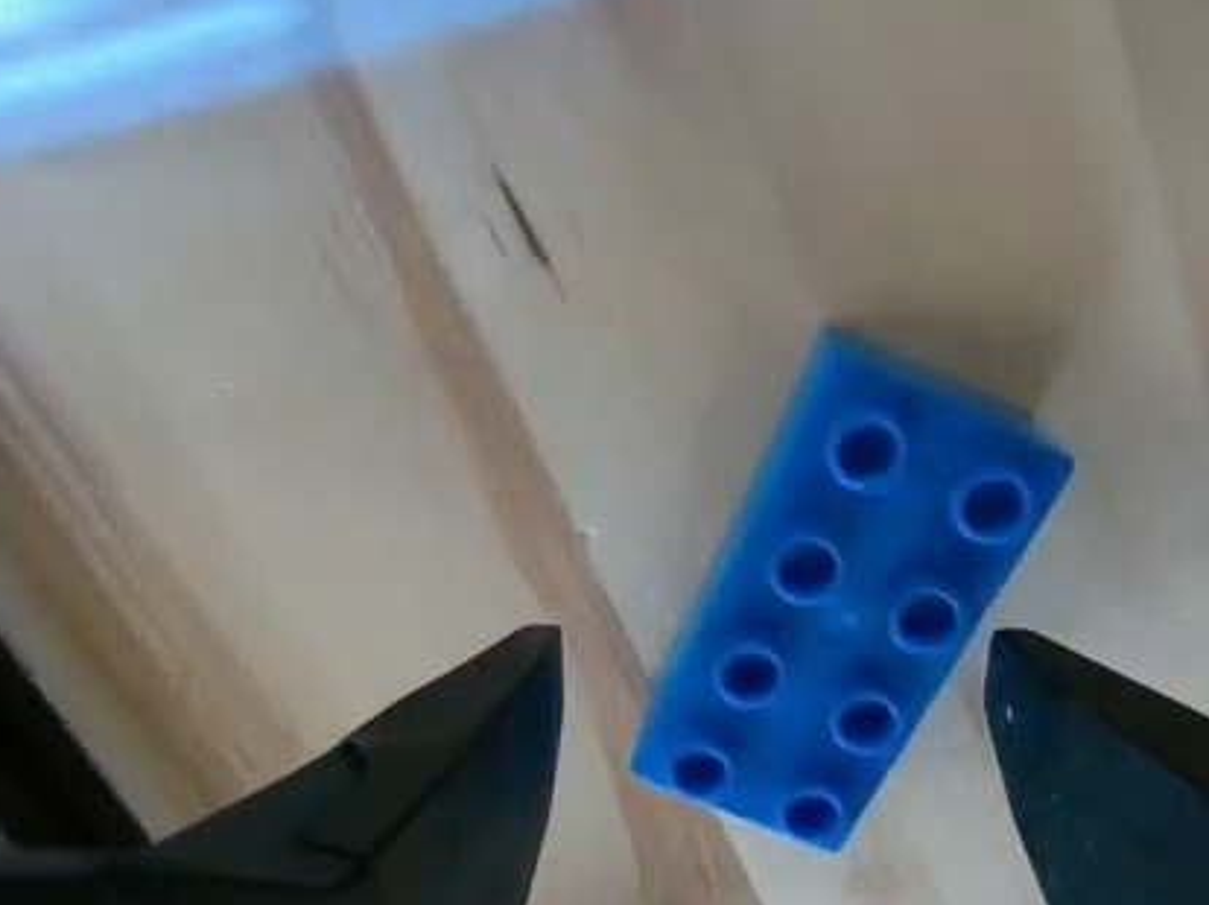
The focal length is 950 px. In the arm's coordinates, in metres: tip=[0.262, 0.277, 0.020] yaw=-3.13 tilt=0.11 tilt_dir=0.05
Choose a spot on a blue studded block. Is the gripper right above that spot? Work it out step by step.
Blue studded block: pixel (854, 626)
Spot straight below the gripper: (797, 632)
Error right in the picture ≈ 0.007 m
Error up in the picture ≈ 0.001 m
Picture right, in the arm's axes = (cos(yaw), sin(yaw)) = (cos(-3.13), sin(-3.13)) = (-1.000, -0.012)
Picture up, in the arm's axes = (-sin(yaw), cos(yaw)) = (0.012, -1.000)
Move = error right × picture right + error up × picture up = 0.007 × (-1.000, -0.012) + 0.001 × (0.012, -1.000) = (-0.007, -0.001) m
New position = tip + move = (0.262, 0.277) + (-0.007, -0.001) = (0.255, 0.276) m
Length of the move = √((-0.007)² + (-0.001)²) = 0.007 m
Lined up (within 0.02 m)? 0.007 < 0.02, so yes
